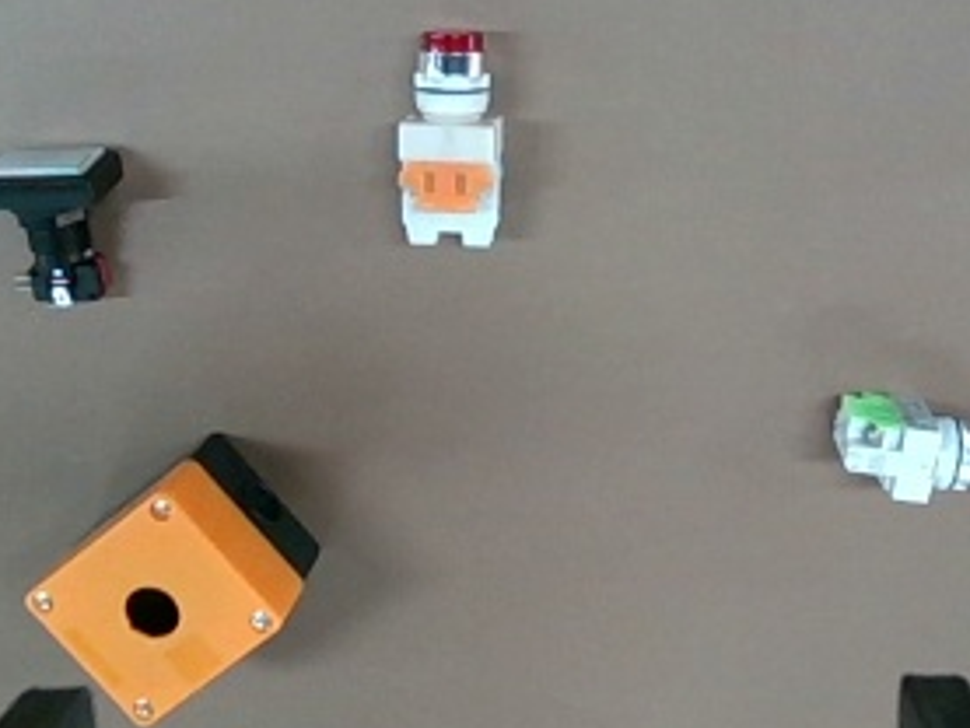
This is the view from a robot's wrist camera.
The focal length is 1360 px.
Width-wise, the orange box @ [187, 579] comes in at 10 centimetres.
